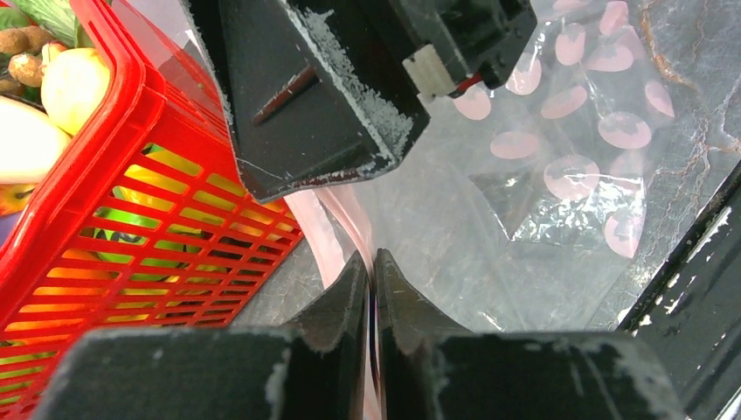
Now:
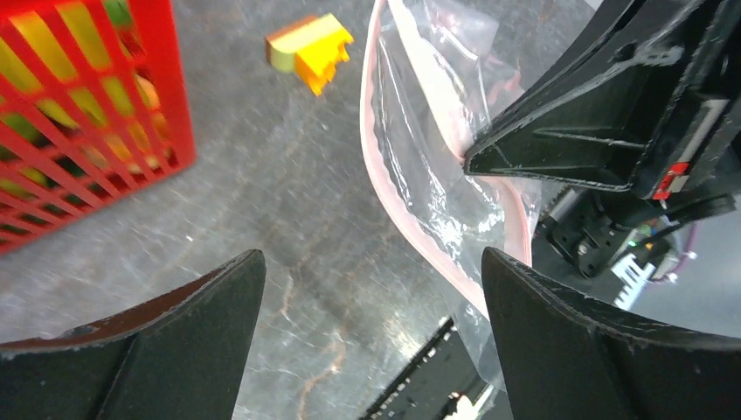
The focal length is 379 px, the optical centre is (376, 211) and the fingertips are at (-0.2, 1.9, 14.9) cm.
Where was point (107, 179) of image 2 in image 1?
[262, 252]
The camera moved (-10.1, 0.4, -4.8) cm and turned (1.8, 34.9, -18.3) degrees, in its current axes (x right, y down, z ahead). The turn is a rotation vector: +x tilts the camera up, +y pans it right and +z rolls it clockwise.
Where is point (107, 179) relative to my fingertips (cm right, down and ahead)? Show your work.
Match in image 1: (262, 252)
Lens distortion: small
With the camera's turn undone = (262, 252) rotated by (-1.8, -34.9, 18.3) degrees = (-115, 180)
Shift in x = -115 - 107 = -222 px
Pixels from centre = -115 - 376 = -491 px
Depth = (focal length * move right - pixels from centre * move ahead) / shift = (379 * (-10.1) - (-491) * (-4.8)) / (-222) = (-3827.9 - 2356.8) / (-222) = -6184.7 / (-222) = 27.9 cm
Right of the camera ~ -20.1 cm
Down from the camera ~ -2.3 cm
From the fingertips = (right, down, depth) - fingertips = (-20.1, -2.3, 27.9) - (-0.2, 1.9, 14.9) = (-19.9, -4.2, 13.0) cm
Would the fingertips close on that exact spot? no
